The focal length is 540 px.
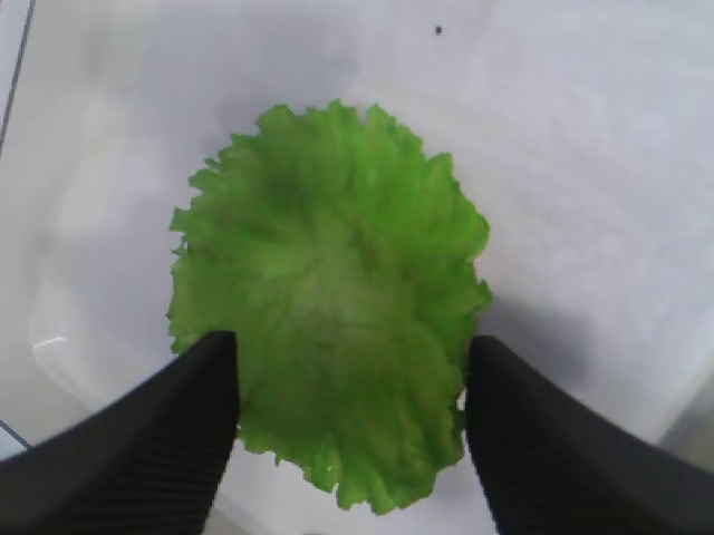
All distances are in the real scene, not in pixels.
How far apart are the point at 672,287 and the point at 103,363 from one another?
0.693 feet

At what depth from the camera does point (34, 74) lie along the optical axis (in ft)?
0.650

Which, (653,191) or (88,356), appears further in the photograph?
(88,356)

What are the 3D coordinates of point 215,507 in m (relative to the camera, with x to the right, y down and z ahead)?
(-0.057, 0.102, 0.218)

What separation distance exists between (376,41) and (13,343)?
0.198 metres

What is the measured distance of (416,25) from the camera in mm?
159

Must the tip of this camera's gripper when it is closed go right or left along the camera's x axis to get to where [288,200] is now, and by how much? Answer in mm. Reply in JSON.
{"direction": "left", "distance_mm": 20}

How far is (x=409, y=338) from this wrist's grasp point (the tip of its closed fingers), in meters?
0.025

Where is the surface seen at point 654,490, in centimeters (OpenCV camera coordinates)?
(3.3, 2.7, 6.2)

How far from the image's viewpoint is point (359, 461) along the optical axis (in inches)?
5.57

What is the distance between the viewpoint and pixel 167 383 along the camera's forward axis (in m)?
0.091

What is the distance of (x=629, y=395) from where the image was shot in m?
0.155

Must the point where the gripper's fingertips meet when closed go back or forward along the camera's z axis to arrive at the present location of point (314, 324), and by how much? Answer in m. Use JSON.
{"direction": "forward", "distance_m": 0.027}

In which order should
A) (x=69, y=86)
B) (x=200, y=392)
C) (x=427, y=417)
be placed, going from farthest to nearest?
(x=69, y=86) > (x=427, y=417) > (x=200, y=392)

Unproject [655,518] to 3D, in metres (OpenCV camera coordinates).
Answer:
(0.029, 0.027, 0.055)

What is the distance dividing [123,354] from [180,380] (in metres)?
0.149

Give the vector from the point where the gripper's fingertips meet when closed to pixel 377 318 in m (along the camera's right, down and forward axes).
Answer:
(0.005, -0.007, 0.023)

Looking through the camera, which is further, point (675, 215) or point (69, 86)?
point (69, 86)

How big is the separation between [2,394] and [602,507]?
247mm

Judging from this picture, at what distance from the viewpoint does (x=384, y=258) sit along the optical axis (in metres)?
0.148

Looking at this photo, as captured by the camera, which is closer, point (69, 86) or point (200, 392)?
point (200, 392)

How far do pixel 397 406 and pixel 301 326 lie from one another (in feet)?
0.111

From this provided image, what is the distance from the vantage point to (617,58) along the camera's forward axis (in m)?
0.141

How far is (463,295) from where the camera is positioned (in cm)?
14.4

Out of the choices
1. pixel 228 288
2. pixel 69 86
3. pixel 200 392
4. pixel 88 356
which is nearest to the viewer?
pixel 200 392

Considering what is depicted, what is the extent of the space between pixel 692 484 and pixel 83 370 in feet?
0.764

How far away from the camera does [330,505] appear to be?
19.8 cm
